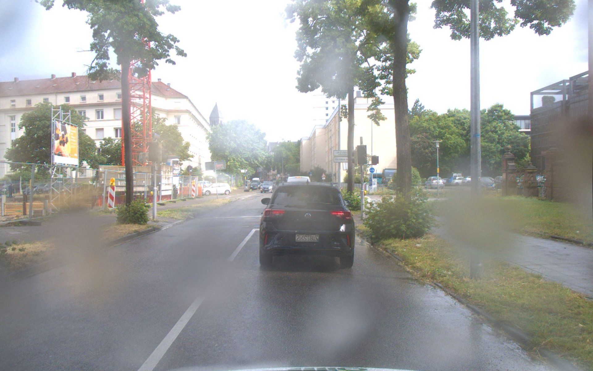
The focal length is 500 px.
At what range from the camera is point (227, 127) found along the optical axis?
7825 centimetres

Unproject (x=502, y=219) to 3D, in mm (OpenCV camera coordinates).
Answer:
(6601, 1171, 16349)

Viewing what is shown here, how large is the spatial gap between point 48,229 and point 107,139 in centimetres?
5455

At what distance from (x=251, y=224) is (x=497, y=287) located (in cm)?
404

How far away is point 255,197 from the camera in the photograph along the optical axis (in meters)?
8.67

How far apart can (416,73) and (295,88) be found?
6.42 metres

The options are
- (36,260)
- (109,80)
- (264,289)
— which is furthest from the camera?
(109,80)

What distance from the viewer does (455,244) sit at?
11259 millimetres

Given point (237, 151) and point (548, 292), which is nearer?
point (548, 292)

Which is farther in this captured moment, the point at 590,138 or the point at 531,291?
the point at 590,138

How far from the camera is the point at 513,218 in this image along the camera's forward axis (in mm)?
16226

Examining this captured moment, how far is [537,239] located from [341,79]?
14.1 meters

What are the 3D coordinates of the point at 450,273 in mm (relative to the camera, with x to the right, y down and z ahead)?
(2458, 1425, 8217)

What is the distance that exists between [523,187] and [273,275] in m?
28.0

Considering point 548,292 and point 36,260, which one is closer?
point 548,292

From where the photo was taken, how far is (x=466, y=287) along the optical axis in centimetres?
717

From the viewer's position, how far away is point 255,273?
28.1 ft

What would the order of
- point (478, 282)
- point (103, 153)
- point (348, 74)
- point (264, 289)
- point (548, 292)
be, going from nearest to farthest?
point (548, 292) < point (478, 282) < point (264, 289) < point (348, 74) < point (103, 153)

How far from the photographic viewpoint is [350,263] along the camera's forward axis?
28.4 ft

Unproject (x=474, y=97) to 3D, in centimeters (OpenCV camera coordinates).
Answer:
(273, -127, 787)

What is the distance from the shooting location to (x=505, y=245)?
11257mm

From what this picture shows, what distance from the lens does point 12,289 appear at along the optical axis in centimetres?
781

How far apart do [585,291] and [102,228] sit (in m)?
13.7
